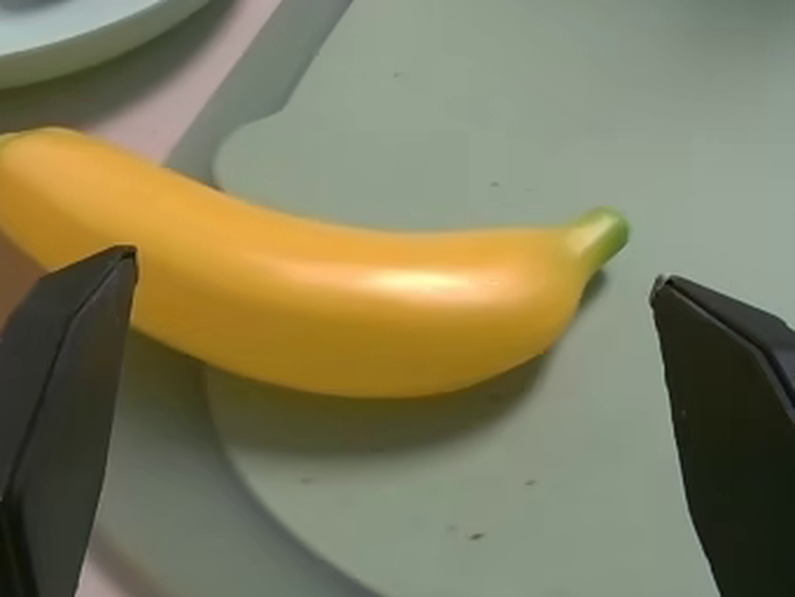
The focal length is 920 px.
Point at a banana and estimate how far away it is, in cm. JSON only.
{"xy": [280, 299], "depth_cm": 18.3}
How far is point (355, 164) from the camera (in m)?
0.244
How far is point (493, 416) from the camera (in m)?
0.192
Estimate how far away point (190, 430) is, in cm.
19.8
